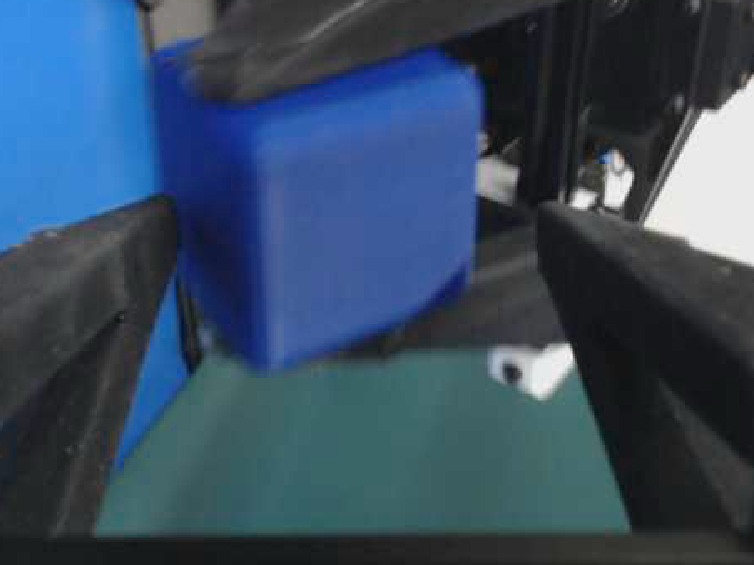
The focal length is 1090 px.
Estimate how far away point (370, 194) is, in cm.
16.0
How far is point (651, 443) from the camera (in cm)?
12.6
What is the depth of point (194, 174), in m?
0.162
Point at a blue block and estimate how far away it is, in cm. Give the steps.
Position in the image: (326, 196)
Endpoints: (310, 356), (319, 86)
Apparent size = √((319 − 310)² + (356 − 86)²) = 270 px
True size ≈ 4.1 cm
Distance = focal length × true size ÷ apparent size = 1090 × 4.1 ÷ 270 = 16.6 cm
